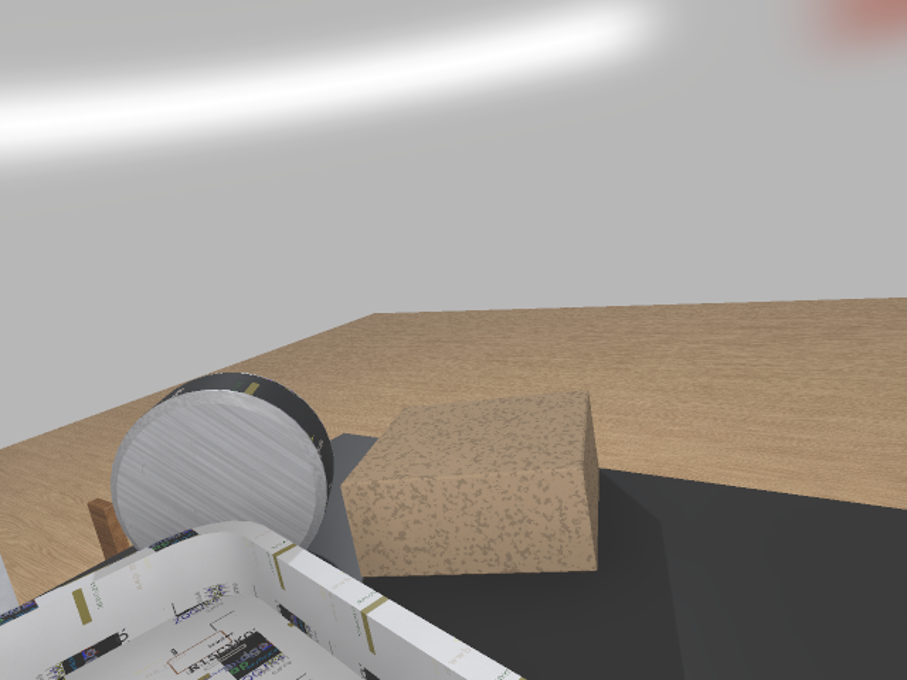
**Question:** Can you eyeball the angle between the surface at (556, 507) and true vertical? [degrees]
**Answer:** 0

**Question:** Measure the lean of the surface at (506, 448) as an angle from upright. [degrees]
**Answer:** 90

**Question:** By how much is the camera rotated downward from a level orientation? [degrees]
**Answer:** 13

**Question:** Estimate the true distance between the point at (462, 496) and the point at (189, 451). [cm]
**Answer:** 10.8

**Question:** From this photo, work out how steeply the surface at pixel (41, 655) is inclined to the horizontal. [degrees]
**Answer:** 90

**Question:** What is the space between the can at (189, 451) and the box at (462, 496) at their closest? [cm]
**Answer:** 1.1

